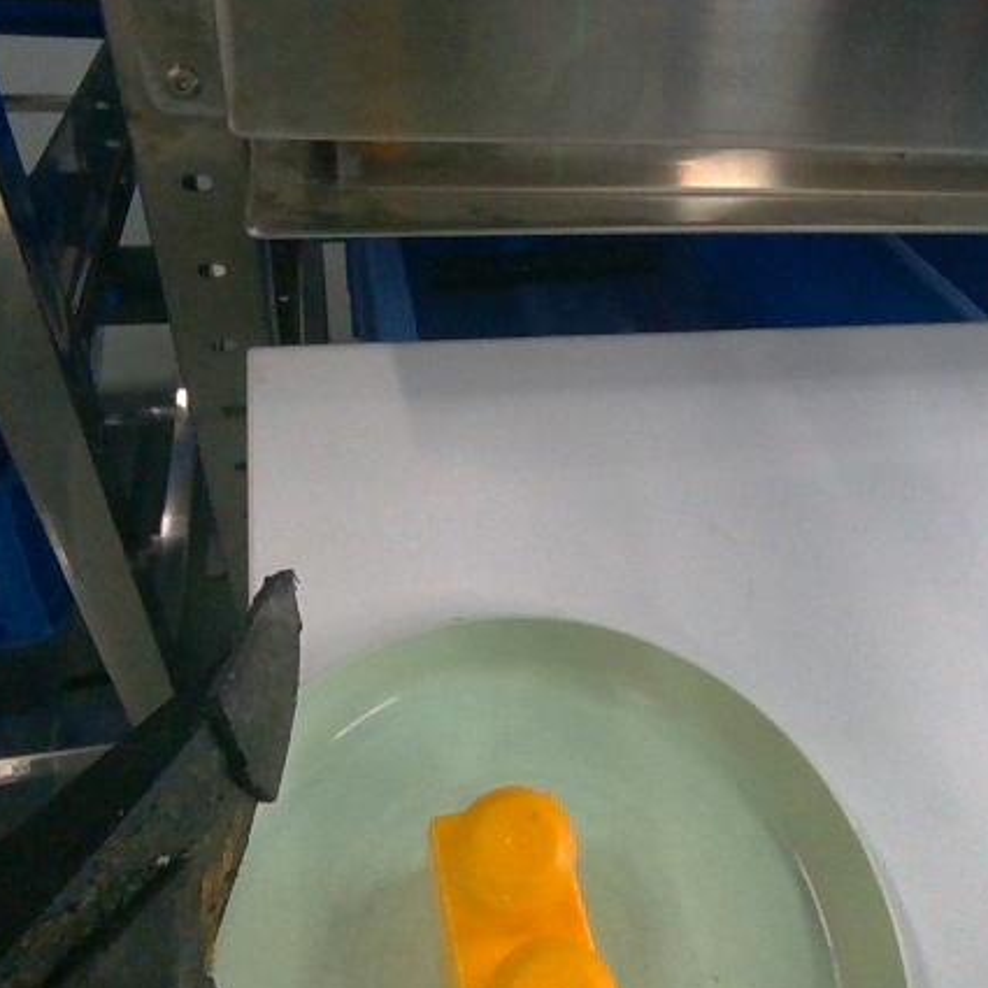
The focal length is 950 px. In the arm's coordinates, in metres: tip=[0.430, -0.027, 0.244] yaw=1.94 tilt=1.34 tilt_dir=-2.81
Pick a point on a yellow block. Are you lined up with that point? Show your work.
Yellow block: pixel (517, 910)
Where the gripper would land if lowered straight down: below the picture
Error right in the picture ≈ -0.010 m
Error up in the picture ≈ 0.020 m
Picture right, in the arm's axes = (cos(yaw), sin(yaw)) = (cos(1.94), sin(1.94)) = (-0.361, 0.933)
Picture up, in the arm's axes = (-sin(yaw), cos(yaw)) = (-0.933, -0.361)
Move = error right · picture right + error up · picture up = -0.010 · (-0.361, 0.933) + 0.020 · (-0.933, -0.361) = (-0.015, -0.017) m
New position = tip + move = (0.430, -0.027) + (-0.015, -0.017) = (0.415, -0.044) m
Length of the move = √((-0.015)² + (-0.017)²) = 0.023 m
Lined up (within 0.02 m)? 0.023 ≥ 0.02, so no
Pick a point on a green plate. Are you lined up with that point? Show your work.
Green plate: pixel (756, 819)
Where the gripper would land if lowered straight down: below the picture
Error right in the picture ≈ 0.058 m
Error up in the picture ≈ 0.063 m
Picture right, in the arm's axes = (cos(yaw), sin(yaw)) = (cos(1.94), sin(1.94)) = (-0.361, 0.933)
Picture up, in the arm's axes = (-sin(yaw), cos(yaw)) = (-0.933, -0.361)
Move = error right · picture right + error up · picture up = 0.058 · (-0.361, 0.933) + 0.063 · (-0.933, -0.361) = (-0.080, 0.031) m
New position = tip + move = (0.430, -0.027) + (-0.080, 0.031) = (0.350, 0.004) m
Length of the move = √((-0.080)² + 0.031²) = 0.086 m
Lined up (within 0.02 m)? 0.086 ≥ 0.02, so no
